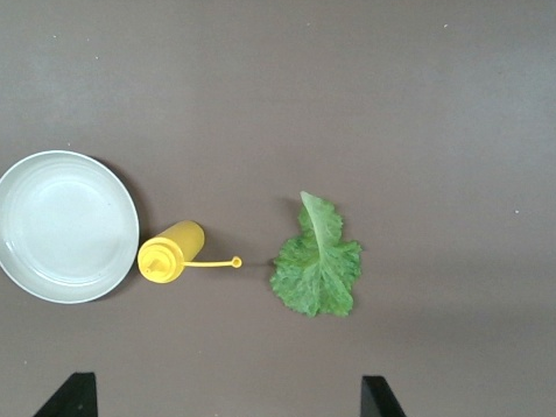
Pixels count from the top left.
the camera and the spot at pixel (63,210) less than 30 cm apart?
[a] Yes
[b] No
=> b
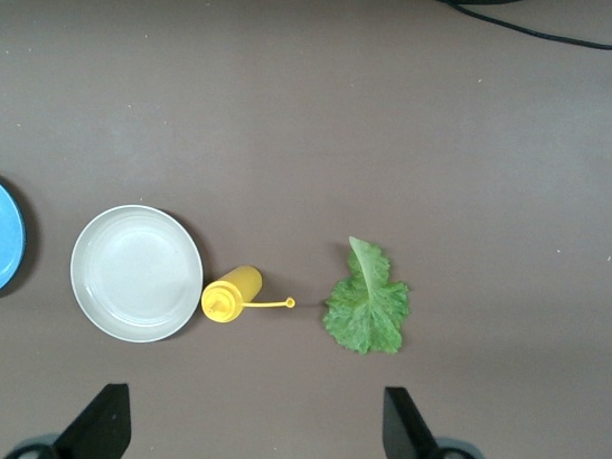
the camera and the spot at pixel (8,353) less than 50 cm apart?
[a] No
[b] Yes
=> a
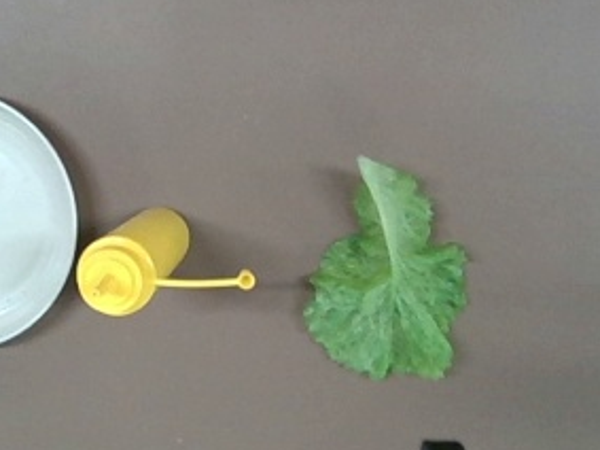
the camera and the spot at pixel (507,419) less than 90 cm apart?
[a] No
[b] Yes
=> b
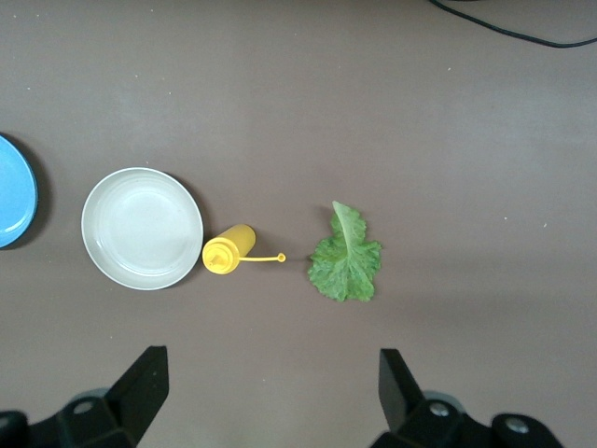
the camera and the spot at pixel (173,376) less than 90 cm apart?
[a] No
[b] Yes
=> b
